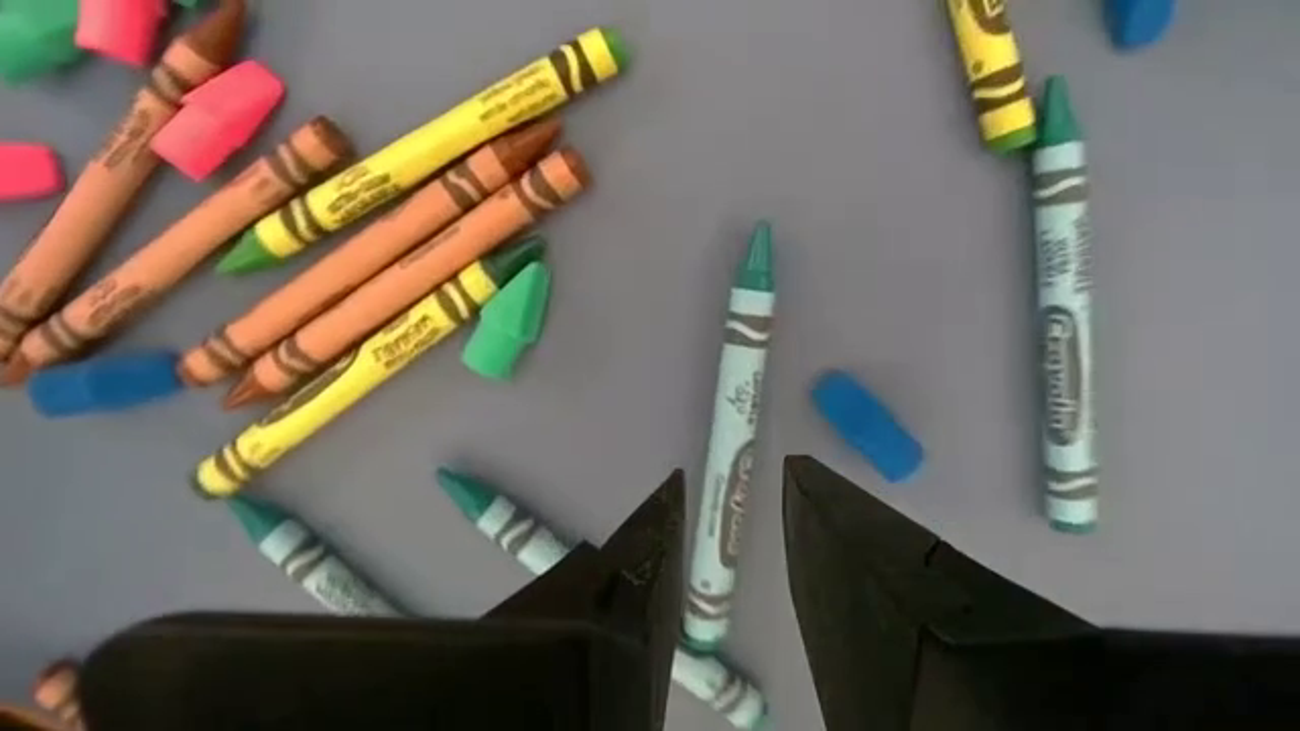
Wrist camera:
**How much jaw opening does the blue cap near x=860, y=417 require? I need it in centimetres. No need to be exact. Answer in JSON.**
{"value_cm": 1}

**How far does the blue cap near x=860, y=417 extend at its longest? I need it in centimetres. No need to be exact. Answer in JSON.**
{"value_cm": 3}

